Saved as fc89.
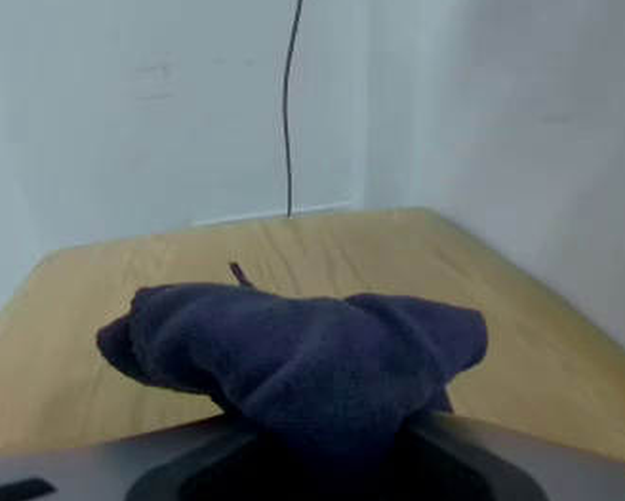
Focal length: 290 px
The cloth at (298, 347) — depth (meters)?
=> roughly 0.085 m
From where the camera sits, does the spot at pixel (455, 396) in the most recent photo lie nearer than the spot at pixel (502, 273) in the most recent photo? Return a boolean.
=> true
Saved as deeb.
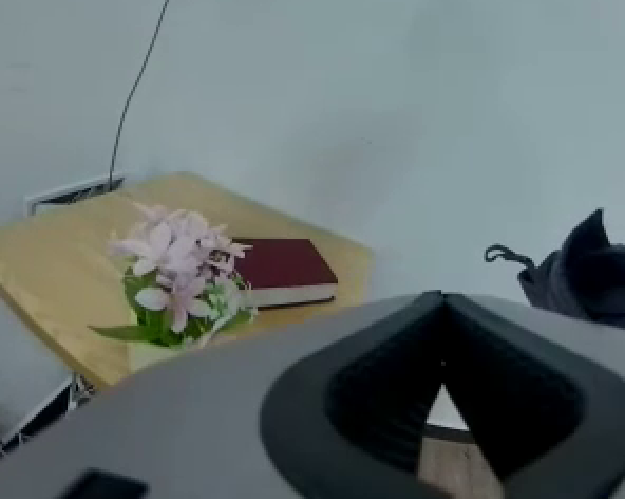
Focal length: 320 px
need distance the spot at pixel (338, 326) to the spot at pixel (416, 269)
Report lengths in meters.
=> roughly 0.824 m
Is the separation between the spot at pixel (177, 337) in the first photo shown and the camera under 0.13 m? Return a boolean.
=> true
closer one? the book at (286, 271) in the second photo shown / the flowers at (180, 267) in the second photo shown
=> the flowers
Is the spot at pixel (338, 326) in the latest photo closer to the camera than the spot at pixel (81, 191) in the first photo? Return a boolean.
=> true
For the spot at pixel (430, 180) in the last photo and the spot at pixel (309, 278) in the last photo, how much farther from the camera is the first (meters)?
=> roughly 0.118 m
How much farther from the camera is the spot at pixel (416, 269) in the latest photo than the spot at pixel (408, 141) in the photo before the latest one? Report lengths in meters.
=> 0.348 m
